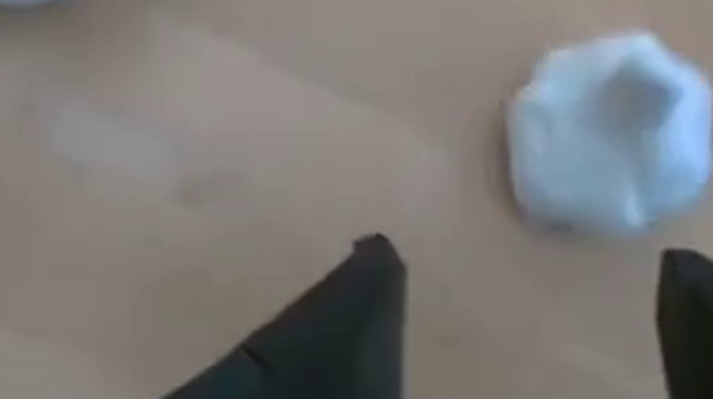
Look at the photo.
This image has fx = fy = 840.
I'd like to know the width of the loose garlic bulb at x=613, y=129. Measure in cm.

5.5 cm.

